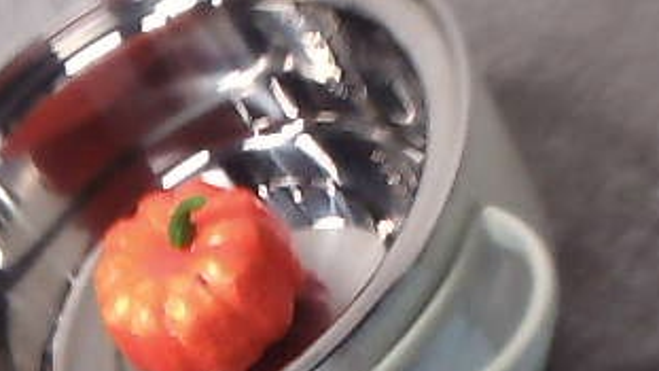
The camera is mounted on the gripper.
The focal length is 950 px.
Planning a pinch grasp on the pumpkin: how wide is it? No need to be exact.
roughly 7 centimeters

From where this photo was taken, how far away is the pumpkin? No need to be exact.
34 centimeters, roughly.

